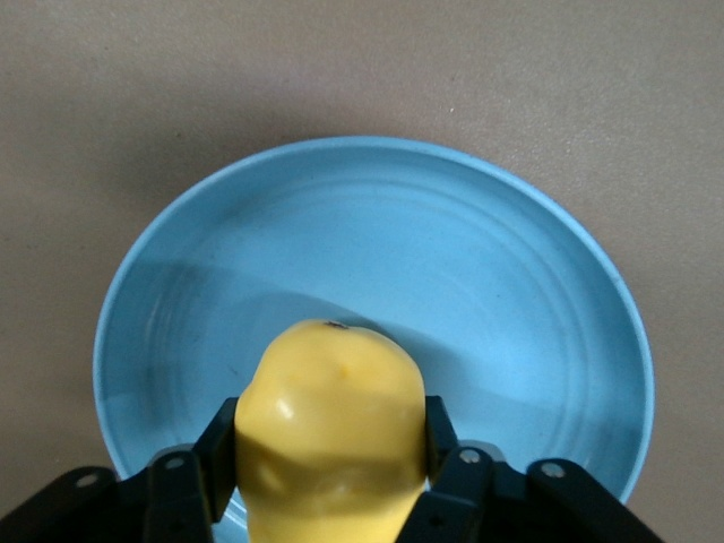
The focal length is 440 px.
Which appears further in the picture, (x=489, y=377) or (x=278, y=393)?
(x=489, y=377)

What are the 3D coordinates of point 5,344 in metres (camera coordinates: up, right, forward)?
(-0.031, -0.157, 0.189)

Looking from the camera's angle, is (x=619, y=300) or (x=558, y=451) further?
(x=558, y=451)

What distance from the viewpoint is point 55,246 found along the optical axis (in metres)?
0.176

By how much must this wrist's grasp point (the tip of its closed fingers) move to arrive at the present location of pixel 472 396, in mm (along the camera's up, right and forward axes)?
(12, 52, 4)

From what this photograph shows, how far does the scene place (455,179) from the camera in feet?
0.471

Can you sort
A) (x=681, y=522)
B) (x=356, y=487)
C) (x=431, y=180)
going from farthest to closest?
1. (x=681, y=522)
2. (x=431, y=180)
3. (x=356, y=487)

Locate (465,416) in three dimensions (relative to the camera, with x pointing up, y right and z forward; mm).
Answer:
(-56, 39, 170)

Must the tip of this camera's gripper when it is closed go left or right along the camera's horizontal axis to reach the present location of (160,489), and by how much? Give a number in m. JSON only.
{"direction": "left", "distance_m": 0.038}

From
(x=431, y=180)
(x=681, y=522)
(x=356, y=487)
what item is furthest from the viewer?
(x=681, y=522)

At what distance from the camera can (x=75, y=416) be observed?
0.195 metres

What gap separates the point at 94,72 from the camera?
0.158 meters

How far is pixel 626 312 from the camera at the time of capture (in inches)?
5.37

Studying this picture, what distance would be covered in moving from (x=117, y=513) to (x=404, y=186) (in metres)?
0.122

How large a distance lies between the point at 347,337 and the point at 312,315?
3.0 cm

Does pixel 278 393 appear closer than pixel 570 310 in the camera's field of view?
Yes

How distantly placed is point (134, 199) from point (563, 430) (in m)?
0.186

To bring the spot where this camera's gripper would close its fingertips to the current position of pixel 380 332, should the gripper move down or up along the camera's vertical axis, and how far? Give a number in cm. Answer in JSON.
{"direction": "up", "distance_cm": 3.8}

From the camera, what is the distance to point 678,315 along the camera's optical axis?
0.532 ft

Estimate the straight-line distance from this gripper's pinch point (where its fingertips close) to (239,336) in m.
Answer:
0.052

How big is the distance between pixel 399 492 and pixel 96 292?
143mm

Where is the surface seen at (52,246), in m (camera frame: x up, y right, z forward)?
(0.011, -0.127, 0.176)

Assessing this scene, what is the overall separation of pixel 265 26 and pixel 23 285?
14.5 centimetres

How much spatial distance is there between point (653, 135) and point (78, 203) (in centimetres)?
21.3

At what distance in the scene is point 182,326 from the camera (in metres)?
0.168

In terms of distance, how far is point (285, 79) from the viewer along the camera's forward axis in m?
0.153

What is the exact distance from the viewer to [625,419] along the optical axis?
0.485ft
